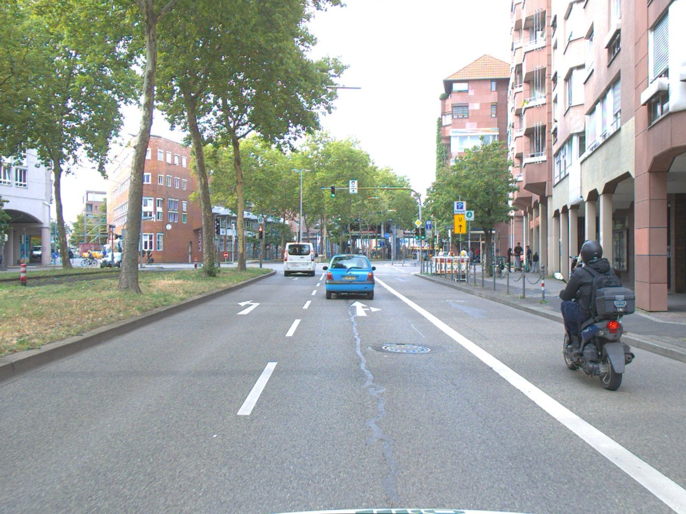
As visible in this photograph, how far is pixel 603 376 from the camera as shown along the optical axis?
25.4 feet

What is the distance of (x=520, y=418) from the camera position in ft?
21.0

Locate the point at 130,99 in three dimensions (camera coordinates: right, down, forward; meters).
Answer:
(-15.11, -10.68, 49.89)

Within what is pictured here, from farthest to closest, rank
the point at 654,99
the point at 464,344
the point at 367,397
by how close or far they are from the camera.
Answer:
the point at 654,99 → the point at 464,344 → the point at 367,397

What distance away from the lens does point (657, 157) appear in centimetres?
1522

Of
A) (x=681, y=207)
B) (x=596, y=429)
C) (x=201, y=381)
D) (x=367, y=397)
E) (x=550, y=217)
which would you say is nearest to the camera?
(x=596, y=429)

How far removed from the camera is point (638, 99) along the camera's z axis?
16.7 metres

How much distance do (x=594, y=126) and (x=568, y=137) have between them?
6566mm

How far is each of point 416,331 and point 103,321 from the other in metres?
5.70

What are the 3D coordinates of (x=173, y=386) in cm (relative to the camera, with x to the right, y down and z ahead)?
(-185, 135, 769)

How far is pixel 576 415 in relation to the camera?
6564mm

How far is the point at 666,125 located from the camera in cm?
1426

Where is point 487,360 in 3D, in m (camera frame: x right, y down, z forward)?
(2.02, 1.38, 9.64)

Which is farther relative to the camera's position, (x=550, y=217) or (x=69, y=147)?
(x=69, y=147)

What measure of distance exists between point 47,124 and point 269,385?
38468 millimetres

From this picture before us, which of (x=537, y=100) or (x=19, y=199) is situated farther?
(x=19, y=199)

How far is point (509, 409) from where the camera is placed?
674 cm

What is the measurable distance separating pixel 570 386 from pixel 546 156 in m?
30.9

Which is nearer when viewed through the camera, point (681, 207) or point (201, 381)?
point (201, 381)

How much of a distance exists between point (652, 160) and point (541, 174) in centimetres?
2238

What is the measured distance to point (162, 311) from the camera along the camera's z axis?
50.8 feet

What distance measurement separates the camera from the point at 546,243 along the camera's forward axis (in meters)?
41.5

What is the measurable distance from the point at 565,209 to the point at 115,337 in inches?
1002
